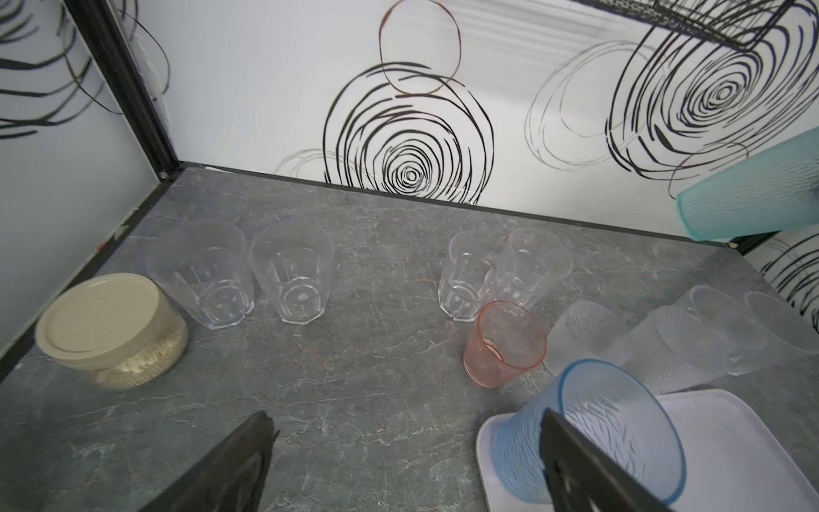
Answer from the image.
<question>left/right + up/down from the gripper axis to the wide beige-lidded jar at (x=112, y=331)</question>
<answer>9.6 inches left / 2.7 inches down</answer>
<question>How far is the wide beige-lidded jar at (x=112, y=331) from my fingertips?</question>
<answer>11.2 inches</answer>
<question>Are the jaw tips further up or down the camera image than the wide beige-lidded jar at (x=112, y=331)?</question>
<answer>down</answer>
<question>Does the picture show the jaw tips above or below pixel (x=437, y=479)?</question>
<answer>above</answer>
